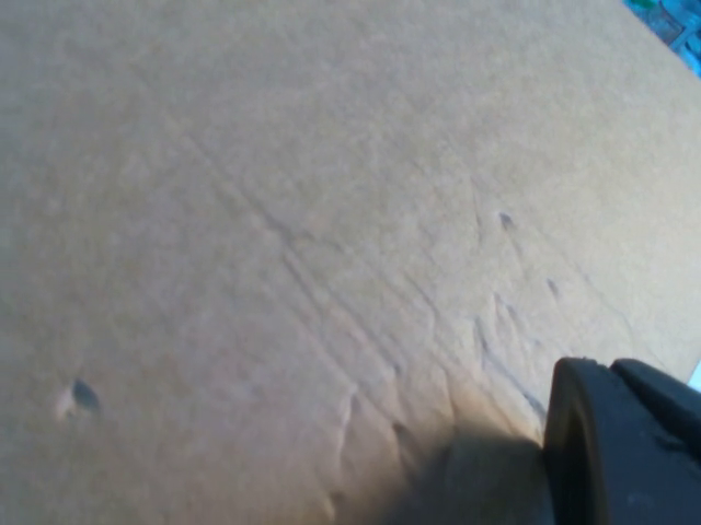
1. Please report the distance between the lens and the surface at <46, 269>.
Approx. 8.6 centimeters
2. Can you tell how far the surface at <402, 286> is from the camera?
Approx. 11.4 centimeters
3. What's the camera's distance to the surface at <14, 362>?
Approx. 7.9 centimeters
4. Which is closer to the camera if you compare the surface at <515, 181> and the surface at <50, 269>?
The surface at <50, 269>
